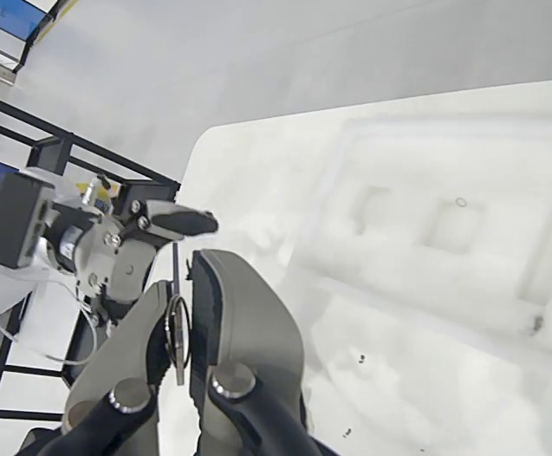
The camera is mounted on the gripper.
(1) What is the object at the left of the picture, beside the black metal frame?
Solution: It is another robotic arm with a grey and black gripper.
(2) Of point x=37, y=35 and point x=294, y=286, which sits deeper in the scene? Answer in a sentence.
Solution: My answer is point x=37, y=35.
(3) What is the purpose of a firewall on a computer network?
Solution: A firewall monitors network traffic and blocks or permits it according to security rules.
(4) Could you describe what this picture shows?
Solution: The picture shows a close view of grey gripper fingers pinching a small ring-shaped item over a white work surface, with another robotic arm at the left and a pale tray with recesses at the right.
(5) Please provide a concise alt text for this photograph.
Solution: A robotic gripper holds a thin metal ring above a white table, with a second robotic gripper nearby.
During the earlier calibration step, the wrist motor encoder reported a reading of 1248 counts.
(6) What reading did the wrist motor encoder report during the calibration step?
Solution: The wrist motor encoder reported a reading of 1248 counts.
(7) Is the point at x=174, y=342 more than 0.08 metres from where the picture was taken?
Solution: yep
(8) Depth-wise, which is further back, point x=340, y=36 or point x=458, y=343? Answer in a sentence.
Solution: My answer is point x=340, y=36.
